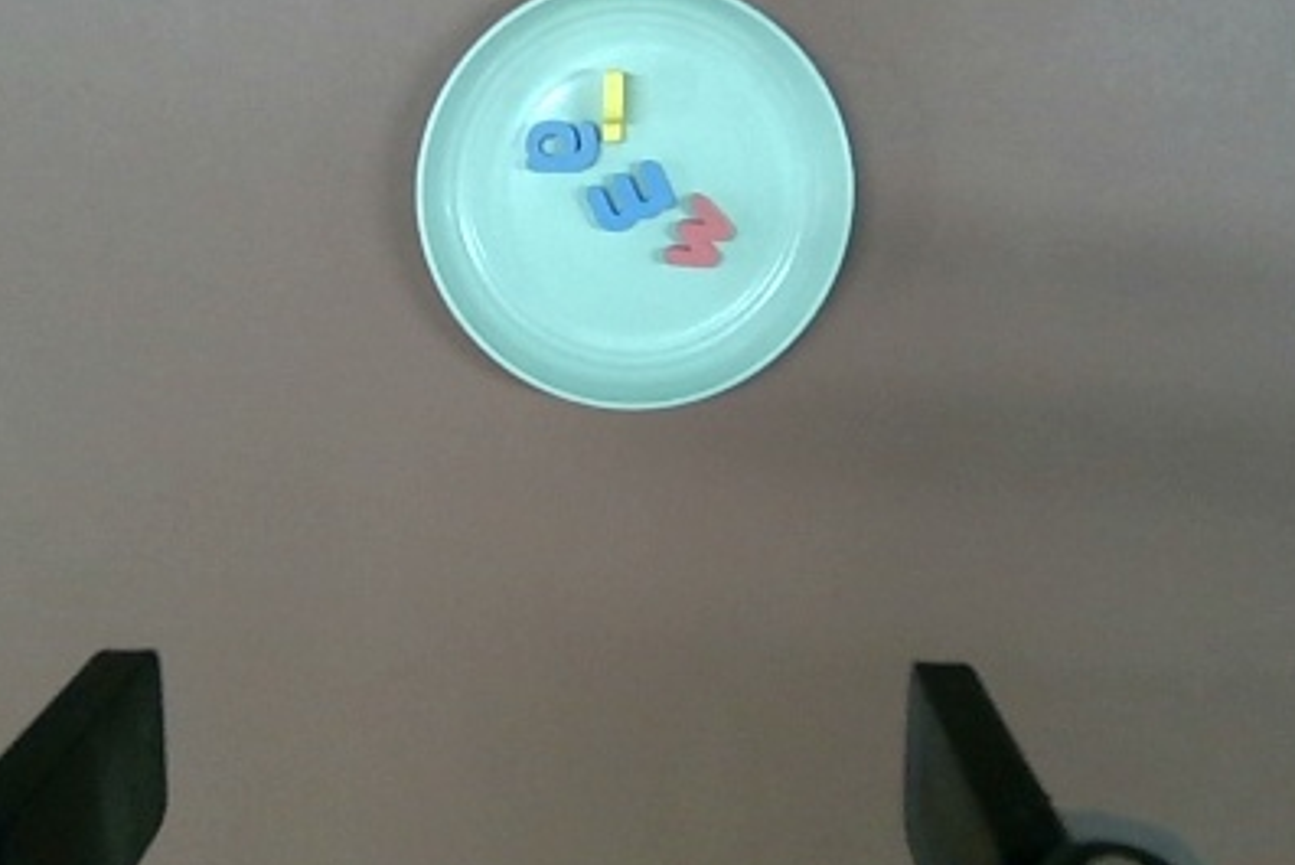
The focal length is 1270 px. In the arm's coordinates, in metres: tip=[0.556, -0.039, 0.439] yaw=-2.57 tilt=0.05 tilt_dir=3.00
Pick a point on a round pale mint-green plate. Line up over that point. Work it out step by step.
Round pale mint-green plate: pixel (582, 305)
Where the gripper would land: (563, 267)
Error right in the image ≈ 0.008 m
Error up in the image ≈ -0.018 m
Image right, in the arm's axes = (cos(yaw), sin(yaw)) = (cos(-2.57), sin(-2.57)) = (-0.841, -0.541)
Image up, in the arm's axes = (-sin(yaw), cos(yaw)) = (0.541, -0.841)
Move = error right × image right + error up × image up = 0.008 × (-0.841, -0.541) + (-0.018) × (0.541, -0.841) = (-0.016, 0.011) m
Target = tip + move = (0.556, -0.039) + (-0.016, 0.011) = (0.540, -0.028) m
Distance to move = √((-0.016)² + 0.011²) = 0.019 m
Already lined up (within 0.02 m)? 0.019 < 0.02, so yes
